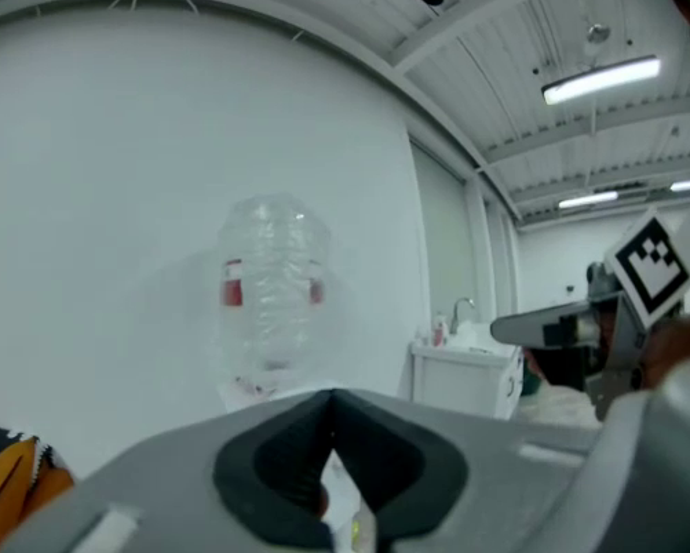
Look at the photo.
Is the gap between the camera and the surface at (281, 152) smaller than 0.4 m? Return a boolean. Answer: False
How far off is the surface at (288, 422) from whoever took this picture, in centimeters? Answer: Its depth is about 6.6 cm.
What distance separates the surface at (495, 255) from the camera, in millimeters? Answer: Roughly 2946 mm.
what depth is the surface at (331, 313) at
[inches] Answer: It's roughly 32.1 in from the lens.
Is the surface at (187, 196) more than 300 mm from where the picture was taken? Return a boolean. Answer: True
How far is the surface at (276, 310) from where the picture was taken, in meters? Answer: Maybe 0.471 m.
